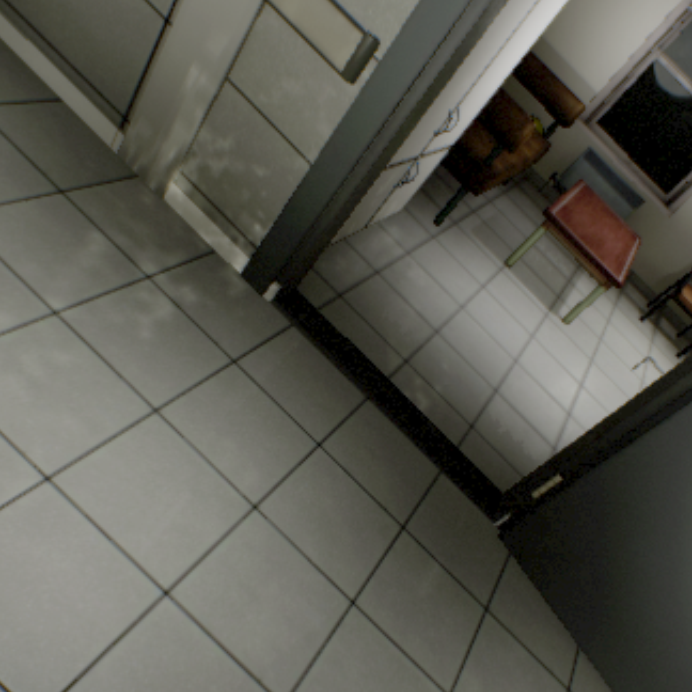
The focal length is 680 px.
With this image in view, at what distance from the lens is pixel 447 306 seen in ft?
14.5

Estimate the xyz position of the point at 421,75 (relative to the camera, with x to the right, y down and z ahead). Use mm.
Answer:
(290, -983, 2704)

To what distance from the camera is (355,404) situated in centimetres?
320

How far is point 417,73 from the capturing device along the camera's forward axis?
8.81 feet

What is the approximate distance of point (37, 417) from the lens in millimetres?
2209

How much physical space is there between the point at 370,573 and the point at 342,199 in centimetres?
156

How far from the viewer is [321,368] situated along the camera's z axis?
3.23 m

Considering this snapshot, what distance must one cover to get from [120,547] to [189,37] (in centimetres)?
212

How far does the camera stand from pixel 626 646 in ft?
9.07

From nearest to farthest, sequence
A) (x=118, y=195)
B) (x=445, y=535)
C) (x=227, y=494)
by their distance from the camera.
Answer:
(x=227, y=494)
(x=445, y=535)
(x=118, y=195)

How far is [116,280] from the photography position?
2.84m

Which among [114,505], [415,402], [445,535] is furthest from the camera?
[415,402]

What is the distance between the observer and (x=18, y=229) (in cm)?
272

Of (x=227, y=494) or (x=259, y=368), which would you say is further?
(x=259, y=368)

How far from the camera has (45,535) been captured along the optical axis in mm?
1957

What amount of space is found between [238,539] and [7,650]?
0.80 metres

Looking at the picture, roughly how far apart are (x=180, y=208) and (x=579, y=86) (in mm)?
5129

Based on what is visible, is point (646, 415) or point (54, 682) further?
point (646, 415)

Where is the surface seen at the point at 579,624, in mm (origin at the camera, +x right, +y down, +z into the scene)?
(1054, 1260, 2889)

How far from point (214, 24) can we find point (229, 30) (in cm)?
7

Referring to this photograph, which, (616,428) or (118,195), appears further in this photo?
(118,195)

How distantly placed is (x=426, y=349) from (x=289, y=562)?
184 cm

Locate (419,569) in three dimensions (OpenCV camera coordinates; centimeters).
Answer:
(31, 93, 271)
